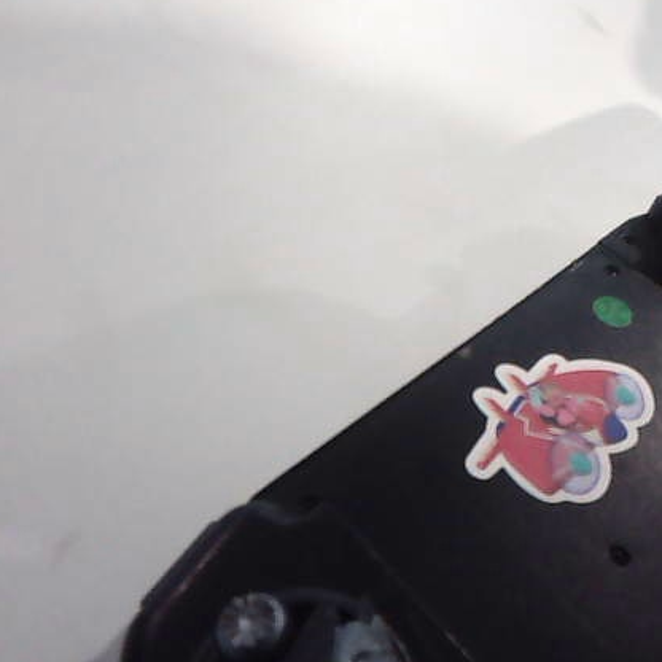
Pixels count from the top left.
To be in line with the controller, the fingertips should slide 36mm right.
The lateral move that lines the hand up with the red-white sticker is 41mm right.
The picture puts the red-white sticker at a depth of 159mm.
